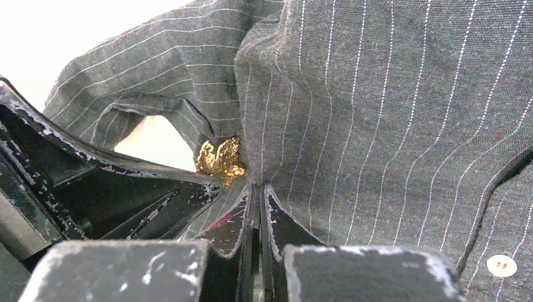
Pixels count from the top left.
Q: If you cut the photo vertically between the clothing and the gold brooch, would the gold brooch be on the right-hand piece?
A: No
Q: To separate the gold brooch from the clothing by inserting the gripper between them, on which side of the gold brooch does it enter in the image, left or right?
A: Right
Q: In pixel coordinates where y counts downward from the top row, which of the clothing or the gold brooch has the smaller y value?
A: The clothing
